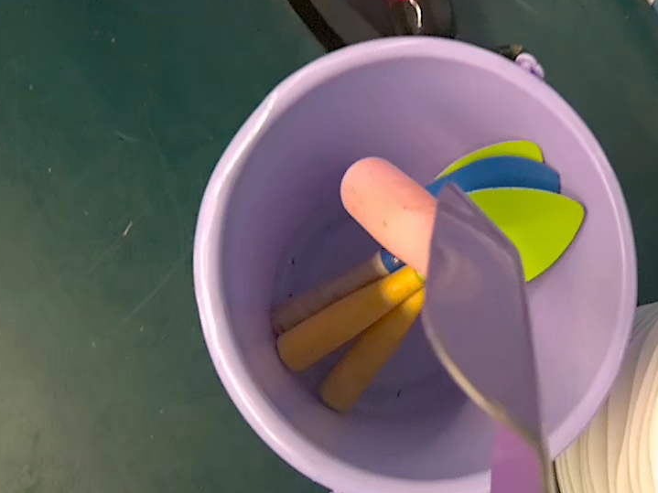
**Question:** From the camera's point of view, is point x=382, y=465 or point x=97, y=272 farther away? Use a full sentence.
**Answer:** Checking point x=97, y=272 against point x=382, y=465, the farther from the camera turns out to be point x=97, y=272.

**Question:** camera to point x=132, y=369 distance pls
Use a full sentence.
**Answer:** The distance between the camera and point x=132, y=369 comes out to 455 millimetres.

**Question:** Tell me the distance between the camera and point x=83, y=98. Use a full sentence.
**Answer:** Point x=83, y=98 has a depth from the camera of 492 millimetres.

**Question:** In this picture, how far from the camera is point x=67, y=165? Use a full sentence.
**Answer:** Point x=67, y=165 has a depth from the camera of 482 millimetres.

